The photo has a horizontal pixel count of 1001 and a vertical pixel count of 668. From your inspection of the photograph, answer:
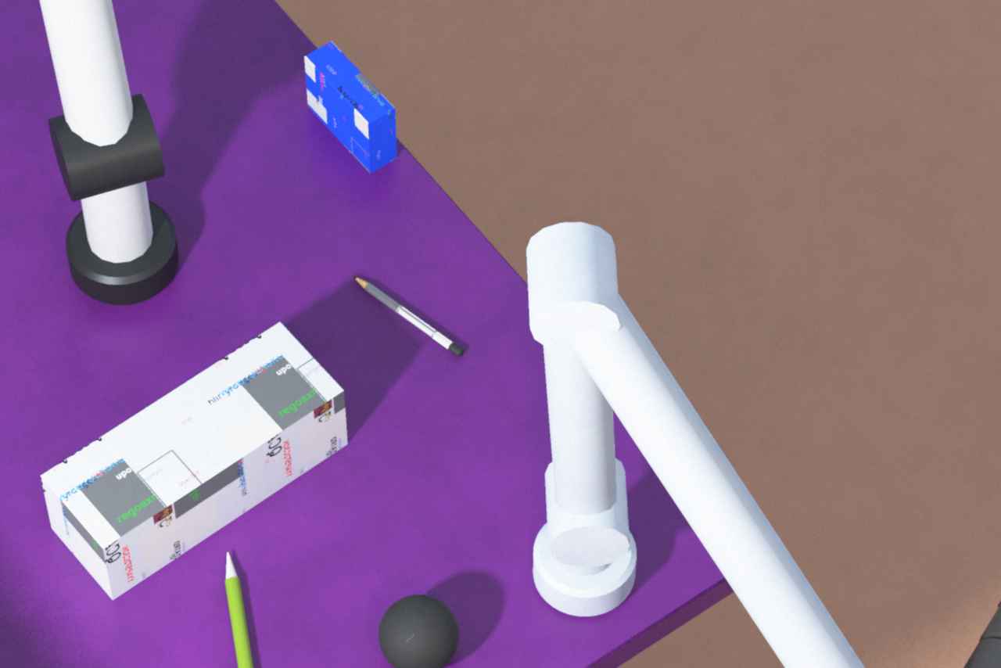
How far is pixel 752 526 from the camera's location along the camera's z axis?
6.932ft

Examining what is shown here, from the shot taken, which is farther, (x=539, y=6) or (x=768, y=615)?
(x=539, y=6)

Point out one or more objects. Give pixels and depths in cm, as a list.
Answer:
- box [351, 107]: 254.4 cm
- pencil [411, 317]: 250.1 cm

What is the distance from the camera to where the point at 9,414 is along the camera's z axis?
2.459 metres

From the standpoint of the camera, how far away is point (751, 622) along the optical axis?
3.332 meters

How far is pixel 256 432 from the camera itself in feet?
7.752

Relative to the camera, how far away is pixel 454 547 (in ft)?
7.859

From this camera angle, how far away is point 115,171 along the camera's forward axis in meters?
2.394

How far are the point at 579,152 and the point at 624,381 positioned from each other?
5.256ft

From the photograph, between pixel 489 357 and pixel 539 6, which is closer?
pixel 489 357

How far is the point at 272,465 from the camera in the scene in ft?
7.840

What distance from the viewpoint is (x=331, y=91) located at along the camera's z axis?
256.2cm

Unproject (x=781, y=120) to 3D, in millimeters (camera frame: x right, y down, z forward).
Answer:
(313, -238, 3693)

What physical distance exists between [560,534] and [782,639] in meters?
0.210

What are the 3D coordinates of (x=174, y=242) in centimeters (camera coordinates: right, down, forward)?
(-24.7, -6.9, 250.9)

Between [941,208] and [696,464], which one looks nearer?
[696,464]

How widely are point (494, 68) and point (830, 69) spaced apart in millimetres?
379

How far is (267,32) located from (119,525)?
1.700ft
